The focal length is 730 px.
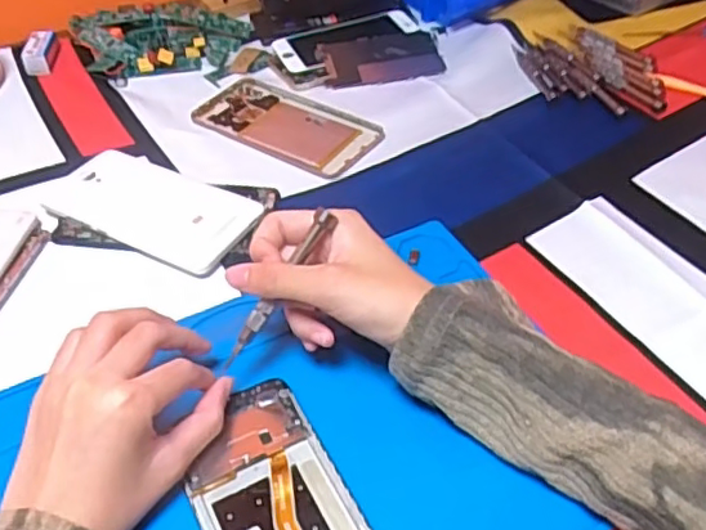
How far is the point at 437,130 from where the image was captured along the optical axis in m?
0.589

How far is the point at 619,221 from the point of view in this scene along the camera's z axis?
497 millimetres

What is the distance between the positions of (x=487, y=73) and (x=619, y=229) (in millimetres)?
217

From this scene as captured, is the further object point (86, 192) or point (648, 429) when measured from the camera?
point (86, 192)

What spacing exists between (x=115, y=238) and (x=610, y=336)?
328 mm

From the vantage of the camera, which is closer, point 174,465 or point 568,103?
point 174,465

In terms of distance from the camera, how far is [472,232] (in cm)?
50.0

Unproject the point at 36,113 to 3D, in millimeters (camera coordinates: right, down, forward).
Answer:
(-277, -133, 640)

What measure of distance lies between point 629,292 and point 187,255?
0.282 meters

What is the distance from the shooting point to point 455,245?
0.486m

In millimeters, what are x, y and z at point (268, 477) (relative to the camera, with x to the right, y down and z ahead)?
(-43, 108, 369)

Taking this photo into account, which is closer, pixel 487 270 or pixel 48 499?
pixel 48 499

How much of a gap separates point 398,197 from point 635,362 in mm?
201

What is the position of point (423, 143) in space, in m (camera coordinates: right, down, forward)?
(0.056, -0.097, 0.579)

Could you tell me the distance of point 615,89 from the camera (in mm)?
606

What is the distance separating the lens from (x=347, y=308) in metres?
0.360

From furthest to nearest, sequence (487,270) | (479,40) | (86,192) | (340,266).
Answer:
1. (479,40)
2. (86,192)
3. (487,270)
4. (340,266)

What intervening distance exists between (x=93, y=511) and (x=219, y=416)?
0.076 metres

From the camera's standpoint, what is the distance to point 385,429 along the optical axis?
39.1cm

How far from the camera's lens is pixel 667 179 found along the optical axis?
528 millimetres

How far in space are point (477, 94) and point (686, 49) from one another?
7.93 inches

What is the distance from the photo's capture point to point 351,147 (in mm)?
572

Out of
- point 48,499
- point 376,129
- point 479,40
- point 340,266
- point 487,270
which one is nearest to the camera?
point 48,499
